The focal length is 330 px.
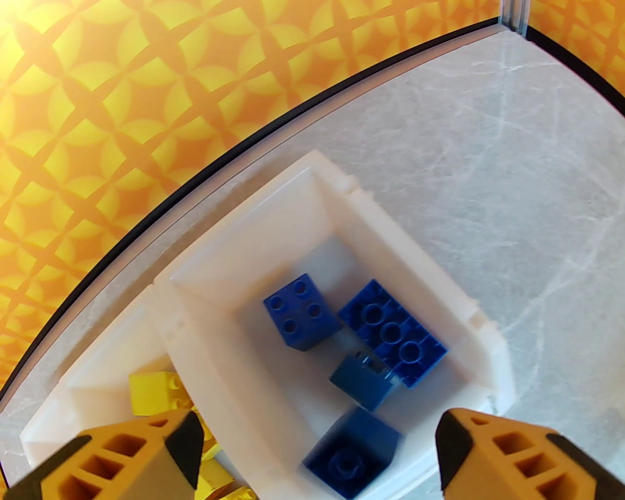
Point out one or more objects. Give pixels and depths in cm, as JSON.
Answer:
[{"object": "containers", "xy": [234, 274], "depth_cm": 19.7}, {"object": "blue oblong brick", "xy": [393, 332], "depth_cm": 18.4}]

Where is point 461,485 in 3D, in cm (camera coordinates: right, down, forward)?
(4.2, 6.2, 6.6)

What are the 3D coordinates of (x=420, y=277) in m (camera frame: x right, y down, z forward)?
(0.049, 0.007, 0.140)

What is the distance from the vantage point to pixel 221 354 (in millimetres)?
163

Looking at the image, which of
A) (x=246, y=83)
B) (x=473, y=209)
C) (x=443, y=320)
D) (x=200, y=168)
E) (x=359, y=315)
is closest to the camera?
(x=443, y=320)

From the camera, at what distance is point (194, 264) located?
0.171 m

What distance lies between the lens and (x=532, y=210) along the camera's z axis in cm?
20.8

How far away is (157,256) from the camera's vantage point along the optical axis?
27.9 cm

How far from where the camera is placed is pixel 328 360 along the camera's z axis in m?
0.208

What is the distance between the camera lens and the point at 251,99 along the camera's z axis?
276mm

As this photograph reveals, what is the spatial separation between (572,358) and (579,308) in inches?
1.48

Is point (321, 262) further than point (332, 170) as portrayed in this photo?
Yes

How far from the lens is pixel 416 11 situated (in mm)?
268

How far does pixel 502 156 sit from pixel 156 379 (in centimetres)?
32.1

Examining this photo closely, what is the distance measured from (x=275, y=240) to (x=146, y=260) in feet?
0.517

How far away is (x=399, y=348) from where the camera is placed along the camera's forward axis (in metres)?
0.181

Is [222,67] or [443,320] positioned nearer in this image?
[443,320]

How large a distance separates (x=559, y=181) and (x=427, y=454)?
0.778 ft
